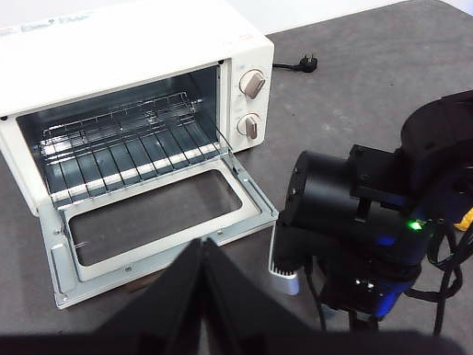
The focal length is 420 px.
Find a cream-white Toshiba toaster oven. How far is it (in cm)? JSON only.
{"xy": [116, 105], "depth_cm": 70.2}
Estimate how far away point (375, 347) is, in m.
0.054
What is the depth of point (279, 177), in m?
0.654
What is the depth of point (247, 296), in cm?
9.2
